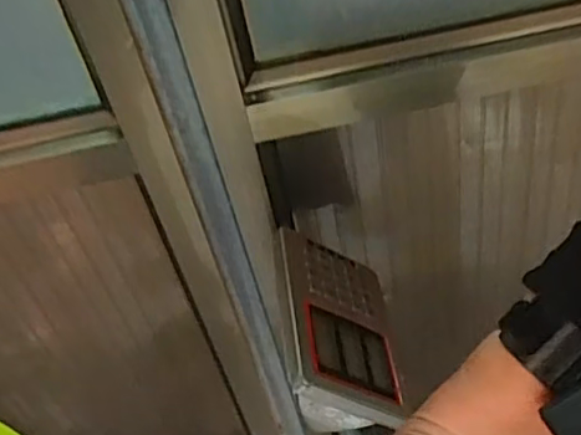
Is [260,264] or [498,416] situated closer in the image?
[498,416]

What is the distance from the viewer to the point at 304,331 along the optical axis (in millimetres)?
713

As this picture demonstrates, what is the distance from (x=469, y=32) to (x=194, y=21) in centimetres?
28.6

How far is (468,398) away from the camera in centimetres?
35.4

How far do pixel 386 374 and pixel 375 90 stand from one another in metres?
0.30

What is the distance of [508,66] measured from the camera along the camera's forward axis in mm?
774

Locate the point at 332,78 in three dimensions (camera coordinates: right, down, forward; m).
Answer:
(0.048, -0.143, 0.783)

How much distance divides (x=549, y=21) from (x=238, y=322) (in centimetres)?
54.3

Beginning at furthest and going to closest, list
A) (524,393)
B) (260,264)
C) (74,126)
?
(260,264)
(74,126)
(524,393)

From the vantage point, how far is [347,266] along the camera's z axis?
85.3 cm

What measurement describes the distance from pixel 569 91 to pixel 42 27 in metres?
0.56

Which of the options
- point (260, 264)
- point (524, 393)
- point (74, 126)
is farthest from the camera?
point (260, 264)

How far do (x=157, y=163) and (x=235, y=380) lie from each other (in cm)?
44.0

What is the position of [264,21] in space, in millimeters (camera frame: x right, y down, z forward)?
(-31, -255, 1007)

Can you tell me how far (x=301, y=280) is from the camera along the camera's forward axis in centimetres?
77.2

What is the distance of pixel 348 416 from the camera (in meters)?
0.69

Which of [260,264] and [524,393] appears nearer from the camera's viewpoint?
[524,393]

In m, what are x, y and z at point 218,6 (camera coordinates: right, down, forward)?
(-0.067, -0.198, 0.731)

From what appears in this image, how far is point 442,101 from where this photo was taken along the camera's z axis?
2.607 ft

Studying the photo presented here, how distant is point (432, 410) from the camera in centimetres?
36.4

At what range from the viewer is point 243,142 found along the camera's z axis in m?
0.79

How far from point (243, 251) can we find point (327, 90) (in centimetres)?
23.3
